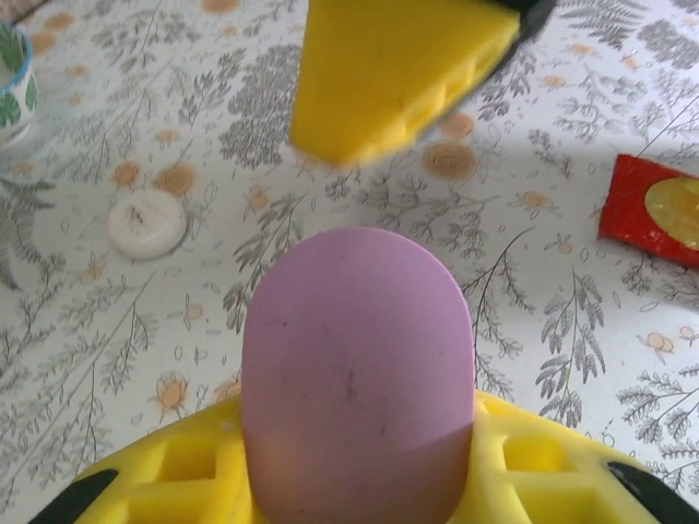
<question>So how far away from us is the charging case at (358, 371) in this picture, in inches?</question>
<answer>2.7 in.</answer>
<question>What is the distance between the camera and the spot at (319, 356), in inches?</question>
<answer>2.7 in.</answer>
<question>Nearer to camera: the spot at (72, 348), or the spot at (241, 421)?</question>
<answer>The spot at (241, 421).</answer>
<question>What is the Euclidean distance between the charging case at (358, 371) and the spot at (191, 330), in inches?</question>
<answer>8.2 in.</answer>
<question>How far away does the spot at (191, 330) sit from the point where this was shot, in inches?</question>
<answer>9.8 in.</answer>
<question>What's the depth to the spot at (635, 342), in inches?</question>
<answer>9.5 in.</answer>
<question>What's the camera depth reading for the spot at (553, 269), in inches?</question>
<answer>10.6 in.</answer>
